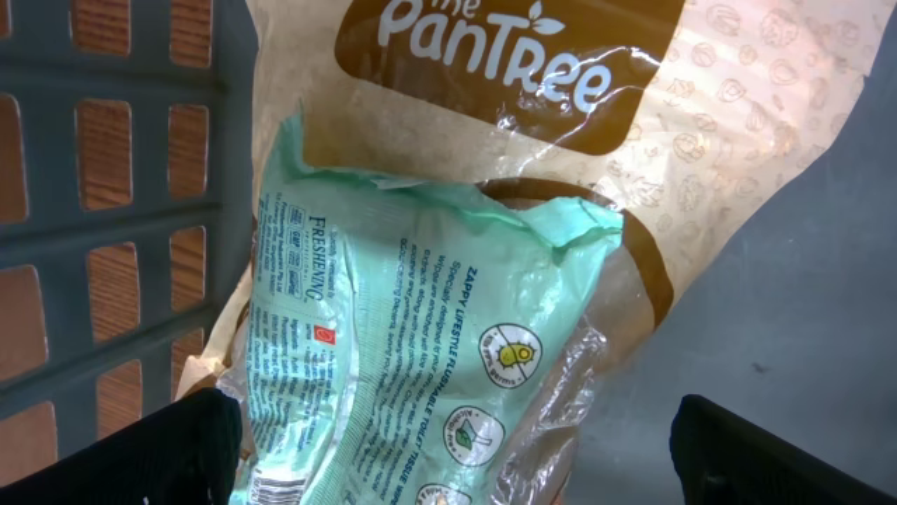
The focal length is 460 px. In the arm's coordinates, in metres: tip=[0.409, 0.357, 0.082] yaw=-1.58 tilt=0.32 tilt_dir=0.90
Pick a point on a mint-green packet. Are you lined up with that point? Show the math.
Mint-green packet: pixel (419, 349)
Spot straight below the gripper: (445, 414)
Error right in the picture ≈ -0.005 m
Error up in the picture ≈ 0.014 m
Picture right, in the arm's axes = (cos(yaw), sin(yaw)) = (cos(-1.58), sin(-1.58)) = (-0.009, -1.000)
Picture up, in the arm's axes = (-sin(yaw), cos(yaw)) = (1.000, -0.009)
Move = error right × picture right + error up × picture up = -0.005 × (-0.009, -1.000) + 0.014 × (1.000, -0.009) = (0.014, 0.005) m
Goal = tip + move = (0.409, 0.357) + (0.014, 0.005) = (0.423, 0.362) m
Length of the move = √(0.014² + 0.005²) = 0.015 m
Lined up (within 0.02 m)? 0.015 < 0.02, so yes
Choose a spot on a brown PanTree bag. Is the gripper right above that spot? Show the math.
Brown PanTree bag: pixel (702, 167)
Spot straight below the gripper: (445, 414)
Error right in the picture ≈ 0.051 m
Error up in the picture ≈ 0.050 m
Picture right, in the arm's axes = (cos(yaw), sin(yaw)) = (cos(-1.58), sin(-1.58)) = (-0.009, -1.000)
Picture up, in the arm's axes = (-sin(yaw), cos(yaw)) = (1.000, -0.009)
Move = error right × picture right + error up × picture up = 0.051 × (-0.009, -1.000) + 0.050 × (1.000, -0.009) = (0.050, -0.051) m
Goal = tip + move = (0.409, 0.357) + (0.050, -0.051) = (0.459, 0.306) m
Length of the move = √(0.050² + (-0.051)²) = 0.071 m
Lined up (within 0.02 m)? 0.071 ≥ 0.02, so no
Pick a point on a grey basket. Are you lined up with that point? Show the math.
Grey basket: pixel (126, 223)
Spot straight below the gripper: (445, 414)
Error right in the picture ≈ -0.087 m
Error up in the picture ≈ 0.034 m
Picture right, in the arm's axes = (cos(yaw), sin(yaw)) = (cos(-1.58), sin(-1.58)) = (-0.009, -1.000)
Picture up, in the arm's axes = (-sin(yaw), cos(yaw)) = (1.000, -0.009)
Move = error right × picture right + error up × picture up = -0.087 × (-0.009, -1.000) + 0.034 × (1.000, -0.009) = (0.035, 0.087) m
Goal = tip + move = (0.409, 0.357) + (0.035, 0.087) = (0.444, 0.444) m
Length of the move = √(0.035² + 0.087²) = 0.094 m
Lined up (within 0.02 m)? 0.094 ≥ 0.02, so no
